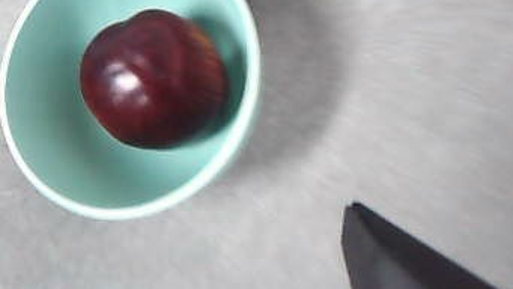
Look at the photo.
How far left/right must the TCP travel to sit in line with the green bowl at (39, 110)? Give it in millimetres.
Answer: Left 53 mm
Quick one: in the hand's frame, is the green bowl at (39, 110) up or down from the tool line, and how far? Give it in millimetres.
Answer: Down 58 mm
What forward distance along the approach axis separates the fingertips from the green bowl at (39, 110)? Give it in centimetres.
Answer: 17.4 cm
